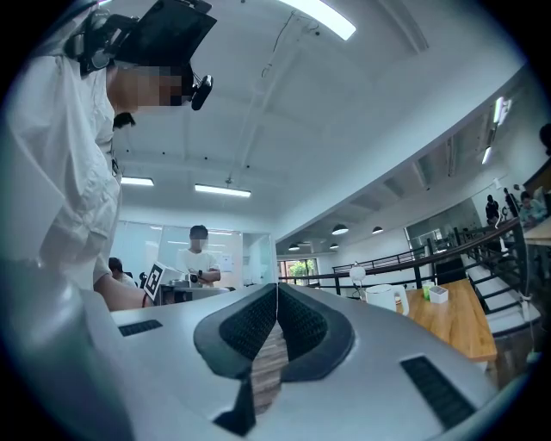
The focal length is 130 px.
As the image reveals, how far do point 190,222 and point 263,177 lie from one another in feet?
7.987

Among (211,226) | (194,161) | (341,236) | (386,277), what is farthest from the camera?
(341,236)

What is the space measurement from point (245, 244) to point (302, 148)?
329.4cm

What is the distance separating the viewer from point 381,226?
565.8 cm

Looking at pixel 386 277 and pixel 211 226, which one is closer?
pixel 211 226

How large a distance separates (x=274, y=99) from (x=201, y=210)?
3299 millimetres

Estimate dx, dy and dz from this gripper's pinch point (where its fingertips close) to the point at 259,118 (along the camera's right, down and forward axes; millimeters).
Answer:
(-296, -2017, 2054)

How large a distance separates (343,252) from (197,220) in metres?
7.906

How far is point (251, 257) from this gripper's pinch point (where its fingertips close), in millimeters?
4580

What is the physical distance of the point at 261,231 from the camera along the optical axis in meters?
4.057

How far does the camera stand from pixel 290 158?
124.71 inches

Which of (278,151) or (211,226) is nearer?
(278,151)

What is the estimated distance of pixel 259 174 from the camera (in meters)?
3.529

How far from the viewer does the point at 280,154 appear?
3043mm

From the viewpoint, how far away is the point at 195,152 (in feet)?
8.495

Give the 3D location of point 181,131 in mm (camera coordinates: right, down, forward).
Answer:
(-1948, -1823, 2048)

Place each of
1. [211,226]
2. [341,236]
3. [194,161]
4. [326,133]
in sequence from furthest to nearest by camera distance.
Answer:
[341,236] → [211,226] → [194,161] → [326,133]

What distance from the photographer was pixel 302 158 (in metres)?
3.182

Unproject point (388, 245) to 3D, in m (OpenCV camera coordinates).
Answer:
(5.725, 1.309, 5.281)

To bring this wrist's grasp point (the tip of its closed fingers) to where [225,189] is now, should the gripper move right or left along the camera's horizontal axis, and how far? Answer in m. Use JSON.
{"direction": "left", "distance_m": 1.077}

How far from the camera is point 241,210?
4025 mm

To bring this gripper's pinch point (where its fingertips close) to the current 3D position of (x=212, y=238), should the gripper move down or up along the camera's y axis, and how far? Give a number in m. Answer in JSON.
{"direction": "down", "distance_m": 0.478}

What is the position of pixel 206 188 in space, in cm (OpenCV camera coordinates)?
(-146.1, -65.6, 253.7)

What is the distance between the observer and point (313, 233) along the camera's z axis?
704.1 centimetres

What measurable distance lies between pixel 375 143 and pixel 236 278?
4166 millimetres

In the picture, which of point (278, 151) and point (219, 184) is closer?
point (278, 151)

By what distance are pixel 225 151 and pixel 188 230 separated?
7.573ft
